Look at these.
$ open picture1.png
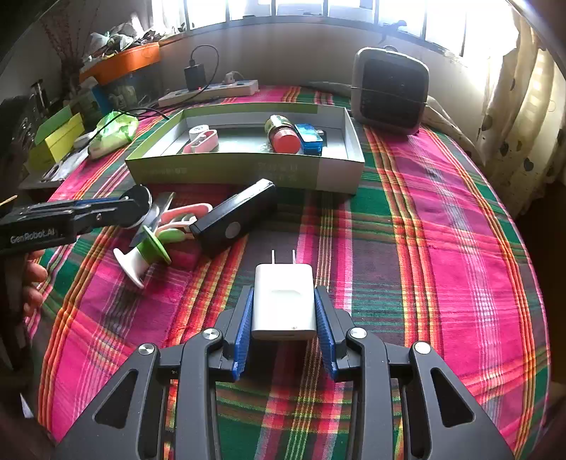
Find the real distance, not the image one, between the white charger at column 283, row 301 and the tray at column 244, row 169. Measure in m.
approx. 0.121 metres
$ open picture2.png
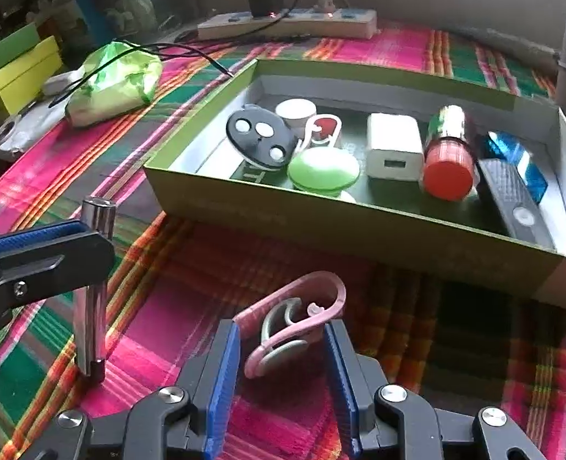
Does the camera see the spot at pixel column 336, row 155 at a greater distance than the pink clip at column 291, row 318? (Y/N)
Y
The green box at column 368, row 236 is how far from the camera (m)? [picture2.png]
approx. 0.139 metres
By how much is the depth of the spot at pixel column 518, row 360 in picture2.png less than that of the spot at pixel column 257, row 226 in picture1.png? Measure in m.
0.055 metres
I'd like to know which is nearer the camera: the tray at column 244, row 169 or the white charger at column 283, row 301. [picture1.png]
the white charger
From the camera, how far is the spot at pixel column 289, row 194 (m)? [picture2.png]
approx. 0.140 metres
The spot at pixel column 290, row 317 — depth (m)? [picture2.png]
approx. 0.129 metres
